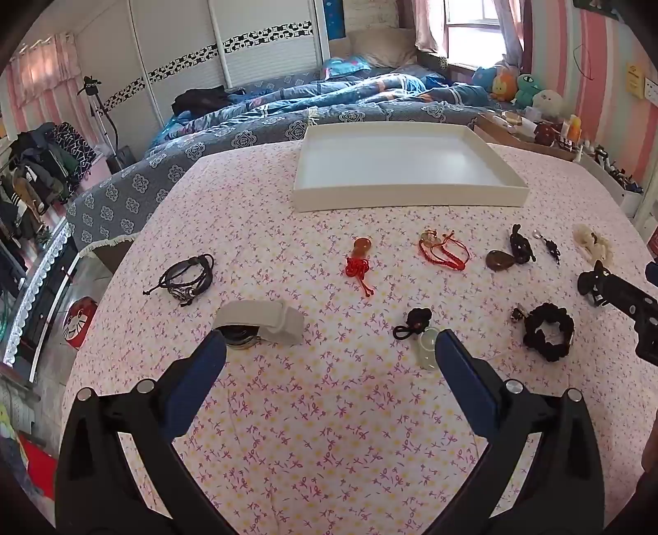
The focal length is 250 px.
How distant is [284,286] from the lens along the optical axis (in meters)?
0.242

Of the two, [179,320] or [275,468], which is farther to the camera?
[179,320]

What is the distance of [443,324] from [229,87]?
110.79 inches

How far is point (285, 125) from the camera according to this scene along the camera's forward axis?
0.687 meters

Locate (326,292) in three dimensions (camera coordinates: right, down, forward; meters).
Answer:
(-0.001, 0.027, 0.232)

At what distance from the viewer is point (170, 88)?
187.8 cm

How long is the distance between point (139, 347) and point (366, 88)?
1441 mm

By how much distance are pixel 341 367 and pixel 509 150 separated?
541 mm

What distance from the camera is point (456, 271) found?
0.760ft

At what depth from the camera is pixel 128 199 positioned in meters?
0.758

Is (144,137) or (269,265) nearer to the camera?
(269,265)

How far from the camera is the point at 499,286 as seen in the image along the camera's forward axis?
21.3cm

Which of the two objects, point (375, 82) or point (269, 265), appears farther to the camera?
point (375, 82)

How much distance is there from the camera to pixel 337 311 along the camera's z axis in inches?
8.59

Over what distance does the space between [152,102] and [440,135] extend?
3.081m

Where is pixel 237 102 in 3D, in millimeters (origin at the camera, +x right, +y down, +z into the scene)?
(-764, -1338, 1725)

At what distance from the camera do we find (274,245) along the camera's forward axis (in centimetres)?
28.0
